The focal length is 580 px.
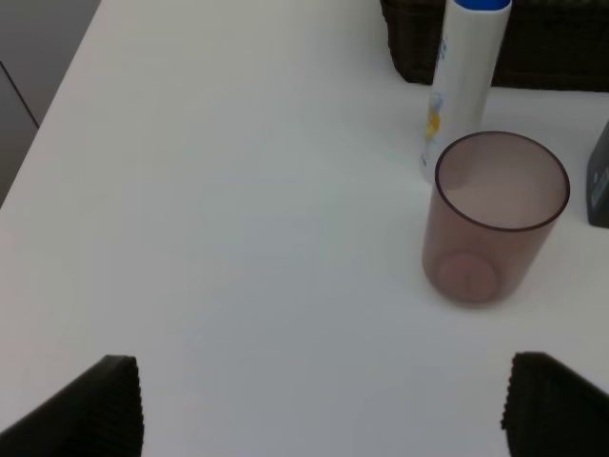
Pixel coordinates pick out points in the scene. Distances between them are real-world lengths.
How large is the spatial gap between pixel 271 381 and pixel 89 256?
0.17 metres

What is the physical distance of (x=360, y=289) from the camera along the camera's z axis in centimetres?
39.1

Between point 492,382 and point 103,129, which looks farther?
point 103,129

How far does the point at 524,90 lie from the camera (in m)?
0.50

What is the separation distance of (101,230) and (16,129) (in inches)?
23.39

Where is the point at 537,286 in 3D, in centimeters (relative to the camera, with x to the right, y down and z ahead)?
(15.4, 4.0, 38.5)

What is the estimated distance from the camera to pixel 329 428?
338mm

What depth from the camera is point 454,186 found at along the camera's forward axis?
0.37 m

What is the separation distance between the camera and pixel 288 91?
512 mm

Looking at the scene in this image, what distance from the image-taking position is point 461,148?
1.147 feet

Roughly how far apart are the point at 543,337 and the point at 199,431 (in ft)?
0.71

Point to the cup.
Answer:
(495,219)

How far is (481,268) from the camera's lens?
0.34m

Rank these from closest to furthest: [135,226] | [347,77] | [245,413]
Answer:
1. [245,413]
2. [135,226]
3. [347,77]

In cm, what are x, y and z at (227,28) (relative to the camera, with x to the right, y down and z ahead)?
(-7.4, -19.3, 56.9)

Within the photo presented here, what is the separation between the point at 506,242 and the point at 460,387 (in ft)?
0.31

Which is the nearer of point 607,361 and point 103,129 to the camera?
point 607,361

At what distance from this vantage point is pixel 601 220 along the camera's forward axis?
40.2 cm
